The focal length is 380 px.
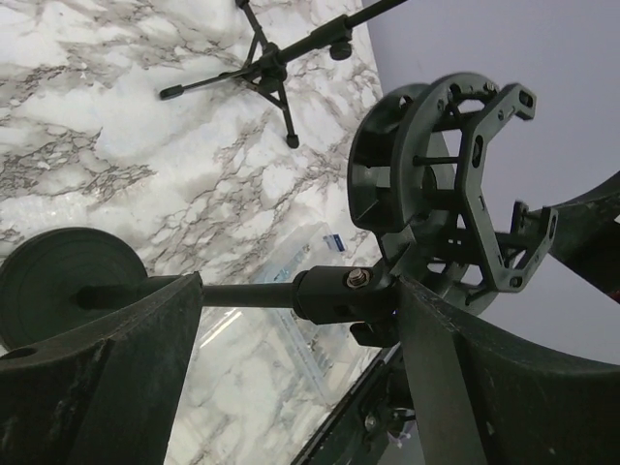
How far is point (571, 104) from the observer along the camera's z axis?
63.8 centimetres

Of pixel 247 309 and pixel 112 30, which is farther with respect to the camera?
pixel 247 309

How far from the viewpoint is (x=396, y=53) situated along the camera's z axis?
2.513 feet

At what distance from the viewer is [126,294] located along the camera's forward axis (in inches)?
9.56

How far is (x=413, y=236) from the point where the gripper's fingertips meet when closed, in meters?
0.057

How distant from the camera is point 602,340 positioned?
72.8 cm

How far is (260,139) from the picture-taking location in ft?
1.566

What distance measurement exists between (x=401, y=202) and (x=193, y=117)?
31.5 cm

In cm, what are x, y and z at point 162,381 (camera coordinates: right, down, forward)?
(-4.3, 4.1, 10.7)

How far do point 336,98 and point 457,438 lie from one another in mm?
615

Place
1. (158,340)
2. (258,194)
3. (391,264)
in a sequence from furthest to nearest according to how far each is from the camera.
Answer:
(258,194), (391,264), (158,340)

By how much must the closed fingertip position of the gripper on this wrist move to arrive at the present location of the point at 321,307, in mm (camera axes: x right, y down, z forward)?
(10, 12, 17)

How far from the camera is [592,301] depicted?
0.717m

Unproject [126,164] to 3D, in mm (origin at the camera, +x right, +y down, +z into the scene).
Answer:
(-167, -65, 338)

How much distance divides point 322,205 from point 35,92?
1.206ft

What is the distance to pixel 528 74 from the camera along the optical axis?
65.6cm

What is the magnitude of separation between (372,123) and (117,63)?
0.935 feet

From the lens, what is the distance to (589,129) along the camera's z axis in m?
0.635

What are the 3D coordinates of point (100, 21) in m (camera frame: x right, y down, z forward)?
(-0.187, -0.190, 0.331)

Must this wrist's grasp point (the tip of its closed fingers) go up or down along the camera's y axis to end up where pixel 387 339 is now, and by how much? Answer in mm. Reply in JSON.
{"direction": "down", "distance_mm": 25}

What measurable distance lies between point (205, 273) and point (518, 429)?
36.5 cm

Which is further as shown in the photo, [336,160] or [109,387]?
[336,160]

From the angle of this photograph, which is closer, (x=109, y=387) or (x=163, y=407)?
(x=109, y=387)

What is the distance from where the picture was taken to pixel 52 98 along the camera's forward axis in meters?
0.296

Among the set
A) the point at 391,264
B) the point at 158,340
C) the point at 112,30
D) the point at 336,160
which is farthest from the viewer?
the point at 336,160

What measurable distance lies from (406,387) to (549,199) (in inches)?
17.15

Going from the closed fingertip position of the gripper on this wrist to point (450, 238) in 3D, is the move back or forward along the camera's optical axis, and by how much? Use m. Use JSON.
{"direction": "forward", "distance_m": 0.021}
